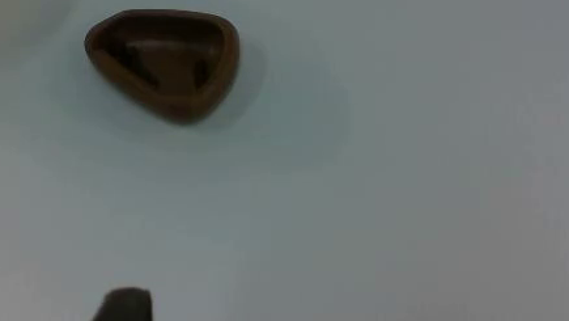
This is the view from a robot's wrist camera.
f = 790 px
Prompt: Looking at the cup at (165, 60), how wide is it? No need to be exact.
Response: ~0.09 metres.

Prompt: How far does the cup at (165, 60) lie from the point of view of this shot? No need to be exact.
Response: ~0.49 metres.

